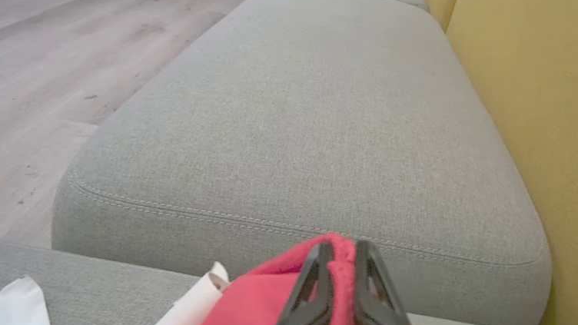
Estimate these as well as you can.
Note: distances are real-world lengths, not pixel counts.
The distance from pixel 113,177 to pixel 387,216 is 276 mm.
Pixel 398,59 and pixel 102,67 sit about 1079 mm from each other.
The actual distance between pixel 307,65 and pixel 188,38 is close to 1250 mm.
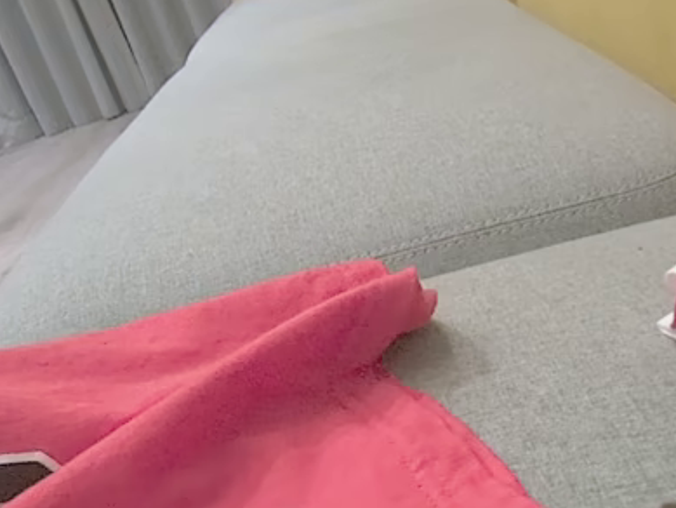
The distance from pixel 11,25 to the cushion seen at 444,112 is 3204 mm.
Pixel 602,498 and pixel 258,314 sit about 165 mm from each other.
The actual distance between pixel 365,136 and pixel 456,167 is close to 108 mm.
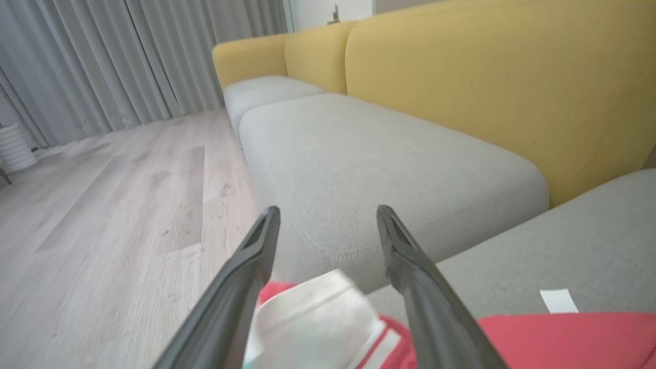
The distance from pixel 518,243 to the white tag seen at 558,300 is 90 mm.
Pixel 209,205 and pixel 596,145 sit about 1293 mm from each other.
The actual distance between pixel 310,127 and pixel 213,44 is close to 2623 mm.
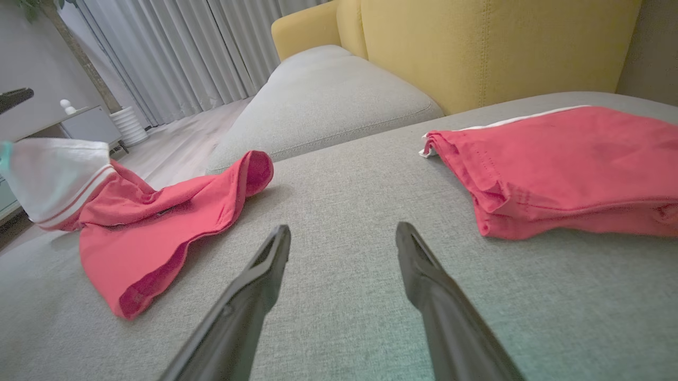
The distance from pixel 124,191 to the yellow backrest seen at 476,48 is 596 mm.
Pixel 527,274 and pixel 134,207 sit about 401 mm from each other.
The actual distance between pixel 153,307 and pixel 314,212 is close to 144 mm.
